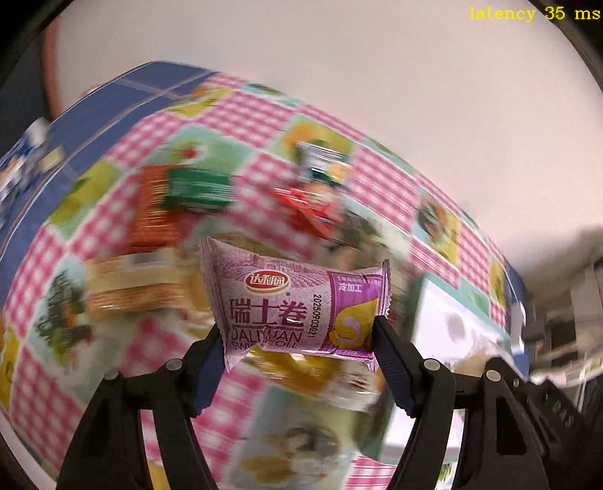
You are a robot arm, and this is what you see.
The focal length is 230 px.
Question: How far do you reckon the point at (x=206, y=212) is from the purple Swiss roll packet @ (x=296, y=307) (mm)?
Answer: 167 millimeters

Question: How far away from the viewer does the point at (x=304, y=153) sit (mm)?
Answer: 279 millimeters

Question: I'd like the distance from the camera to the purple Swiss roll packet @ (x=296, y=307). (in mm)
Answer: 96 millimeters

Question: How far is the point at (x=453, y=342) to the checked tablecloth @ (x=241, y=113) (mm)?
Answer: 472 millimeters

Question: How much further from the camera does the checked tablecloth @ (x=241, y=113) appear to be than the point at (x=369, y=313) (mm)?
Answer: 205 millimeters

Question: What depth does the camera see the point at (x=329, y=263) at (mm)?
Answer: 249 millimeters

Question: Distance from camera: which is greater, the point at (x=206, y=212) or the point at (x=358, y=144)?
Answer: the point at (x=358, y=144)

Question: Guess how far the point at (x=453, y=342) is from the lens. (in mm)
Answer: 264 millimeters

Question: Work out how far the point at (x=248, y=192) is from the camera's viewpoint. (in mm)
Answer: 252 millimeters

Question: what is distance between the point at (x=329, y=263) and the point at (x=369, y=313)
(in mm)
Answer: 149 millimeters

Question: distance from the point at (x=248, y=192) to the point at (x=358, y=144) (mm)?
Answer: 220 millimeters

